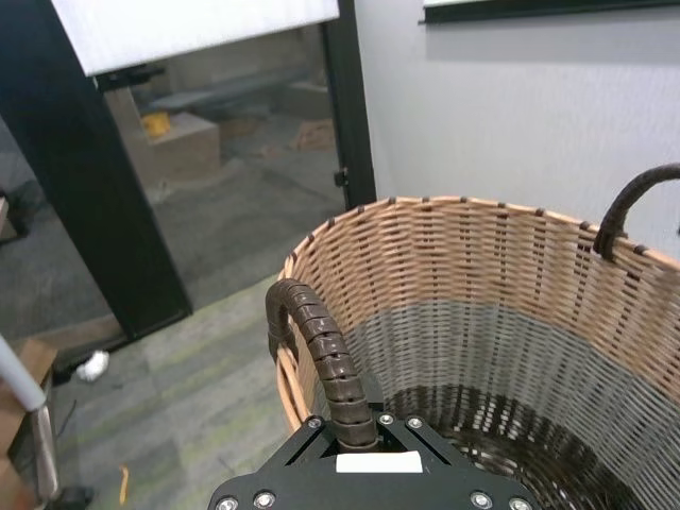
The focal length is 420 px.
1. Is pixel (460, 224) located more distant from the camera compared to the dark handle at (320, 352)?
yes
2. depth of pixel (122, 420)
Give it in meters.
1.42 m
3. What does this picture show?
A robot gripper is at the dark handle of a large woven basket, in a room with a glass door and a carpeted floor.
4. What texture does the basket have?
Woven wicker
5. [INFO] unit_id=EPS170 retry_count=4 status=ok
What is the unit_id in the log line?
The unit_id is EPS170.
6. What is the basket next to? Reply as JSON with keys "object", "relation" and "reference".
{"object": "basket", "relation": "next to", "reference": "white wall"}
